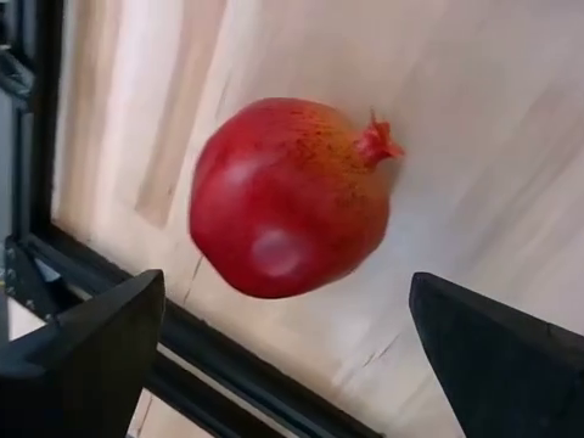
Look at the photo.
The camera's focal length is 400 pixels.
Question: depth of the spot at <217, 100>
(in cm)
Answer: 19.5

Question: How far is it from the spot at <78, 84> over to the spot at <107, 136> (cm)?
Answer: 3.4

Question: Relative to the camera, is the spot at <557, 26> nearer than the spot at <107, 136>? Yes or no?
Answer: Yes.

